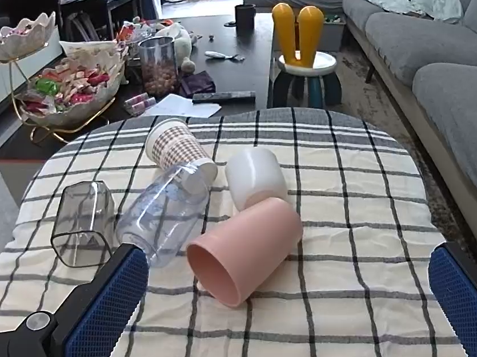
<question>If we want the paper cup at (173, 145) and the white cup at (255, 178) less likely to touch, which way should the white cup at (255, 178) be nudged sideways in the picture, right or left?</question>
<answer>right</answer>
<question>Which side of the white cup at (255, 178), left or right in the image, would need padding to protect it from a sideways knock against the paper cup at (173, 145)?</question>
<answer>left</answer>
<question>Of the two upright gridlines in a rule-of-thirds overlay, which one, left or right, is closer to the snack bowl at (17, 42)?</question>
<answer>left</answer>
